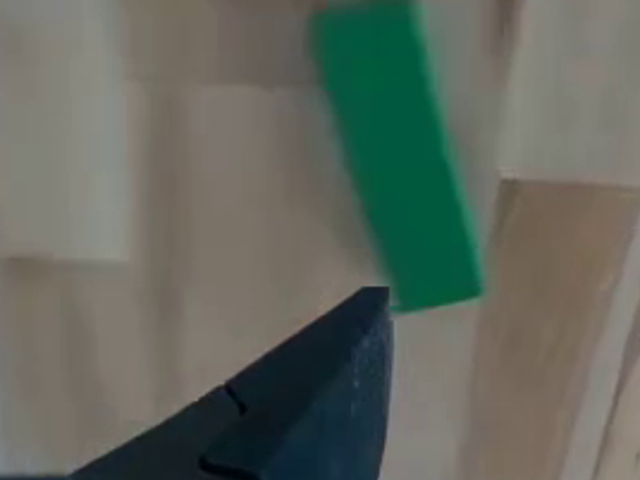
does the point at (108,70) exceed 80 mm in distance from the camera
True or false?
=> true
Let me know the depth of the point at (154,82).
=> Depth: 18.3 cm.
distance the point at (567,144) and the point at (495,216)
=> My estimate is 2.6 cm.
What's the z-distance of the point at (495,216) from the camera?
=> Depth: 19.3 cm.
